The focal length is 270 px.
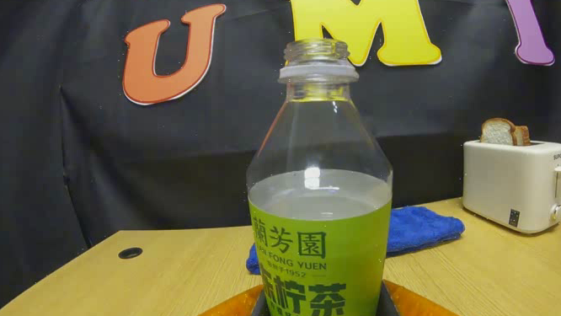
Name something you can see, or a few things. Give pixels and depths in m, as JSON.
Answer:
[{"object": "bottle", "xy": [319, 237], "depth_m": 0.084}]

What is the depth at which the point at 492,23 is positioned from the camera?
41.7cm

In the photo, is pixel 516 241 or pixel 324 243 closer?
pixel 324 243

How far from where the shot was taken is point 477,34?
433 millimetres

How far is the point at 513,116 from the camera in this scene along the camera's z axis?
17.34 inches

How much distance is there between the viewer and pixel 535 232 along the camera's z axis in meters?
0.243

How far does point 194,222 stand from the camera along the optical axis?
577 mm

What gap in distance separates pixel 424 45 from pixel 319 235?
0.552m

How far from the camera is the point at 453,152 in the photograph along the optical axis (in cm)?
47.1

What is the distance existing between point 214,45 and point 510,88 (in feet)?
2.251

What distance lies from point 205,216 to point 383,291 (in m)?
0.512

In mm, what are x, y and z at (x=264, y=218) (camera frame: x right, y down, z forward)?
(-6, 24, 94)

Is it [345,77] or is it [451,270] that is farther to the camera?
[451,270]

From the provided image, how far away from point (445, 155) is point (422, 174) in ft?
0.225

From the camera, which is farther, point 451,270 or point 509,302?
point 451,270

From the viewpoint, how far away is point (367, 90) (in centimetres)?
48.0

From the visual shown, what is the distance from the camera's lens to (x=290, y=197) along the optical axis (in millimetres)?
89

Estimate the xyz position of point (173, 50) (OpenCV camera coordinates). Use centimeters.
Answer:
(-26.4, -29.5, 56.8)
